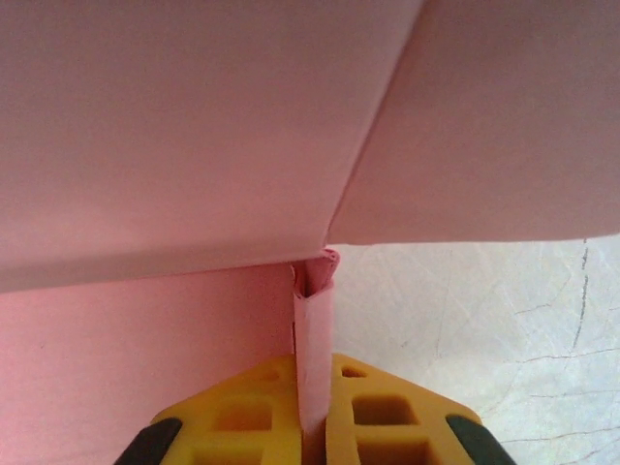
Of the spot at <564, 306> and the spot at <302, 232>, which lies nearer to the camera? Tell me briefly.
The spot at <302, 232>, it seems.
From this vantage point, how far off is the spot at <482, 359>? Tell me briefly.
Roughly 11.3 cm.
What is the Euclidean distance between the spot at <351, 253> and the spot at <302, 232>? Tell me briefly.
That's roughly 1.8 cm.
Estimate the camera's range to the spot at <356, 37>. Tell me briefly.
The depth is 8.4 cm.
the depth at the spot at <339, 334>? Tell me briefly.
I'd say 10.3 cm.
